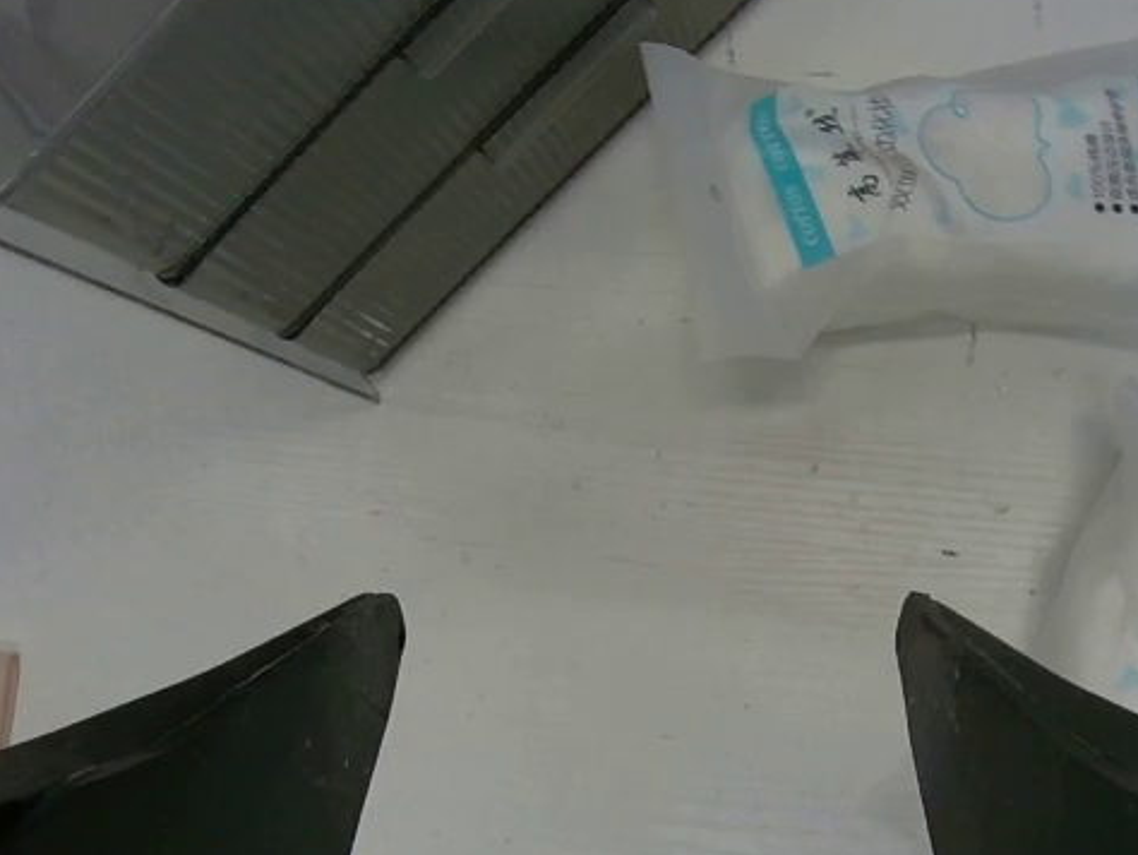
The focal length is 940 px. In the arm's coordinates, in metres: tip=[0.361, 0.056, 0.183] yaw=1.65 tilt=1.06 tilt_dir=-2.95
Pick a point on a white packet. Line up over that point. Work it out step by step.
White packet: pixel (992, 200)
Spot straight below the gripper: (771, 646)
Error right in the picture ≈ 0.071 m
Error up in the picture ≈ 0.124 m
Picture right, in the arm's axes = (cos(yaw), sin(yaw)) = (cos(1.65), sin(1.65)) = (-0.079, 0.997)
Picture up, in the arm's axes = (-sin(yaw), cos(yaw)) = (-0.997, -0.079)
Move = error right × picture right + error up × picture up = 0.071 × (-0.079, 0.997) + 0.124 × (-0.997, -0.079) = (-0.129, 0.061) m
Goal = tip + move = (0.361, 0.056) + (-0.129, 0.061) = (0.232, 0.117) m
Distance to move = √((-0.129)² + 0.061²) = 0.143 m
Lined up to begin with (within 0.02 m)? 0.143 ≥ 0.02, so no
